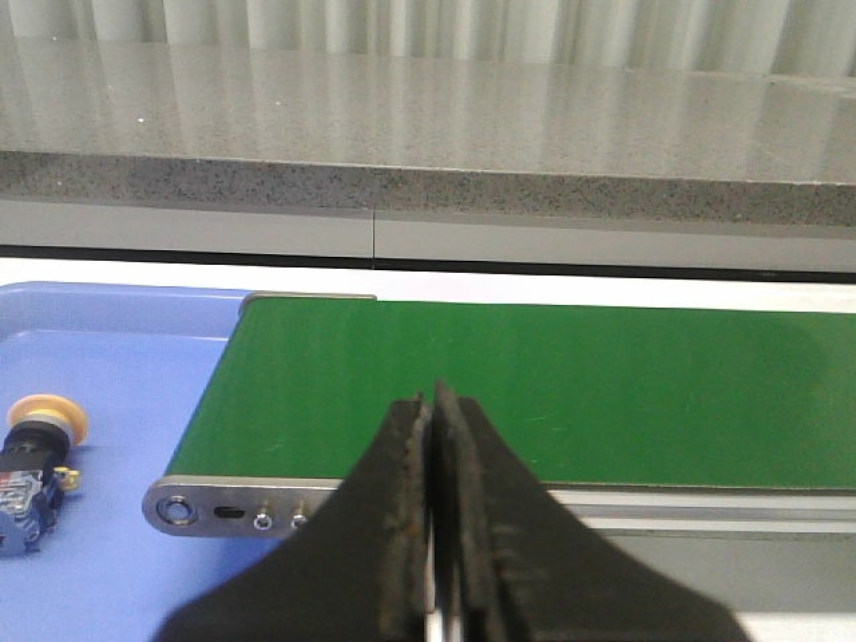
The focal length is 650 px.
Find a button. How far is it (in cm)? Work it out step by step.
Pixel: (32, 459)
Edge pixels: (24, 553), (52, 394)
Size in the image = √((52 − 24)² + (553 − 394)²) = 161 px
True size ≈ 8.1 cm
Distance = focal length × true size / size in the image = 650 × 8.1 / 161 = 32.7 cm
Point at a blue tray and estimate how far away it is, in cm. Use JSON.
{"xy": [121, 363], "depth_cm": 44.6}
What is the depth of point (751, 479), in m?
0.275
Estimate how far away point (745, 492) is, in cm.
26.9
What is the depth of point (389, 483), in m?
0.087
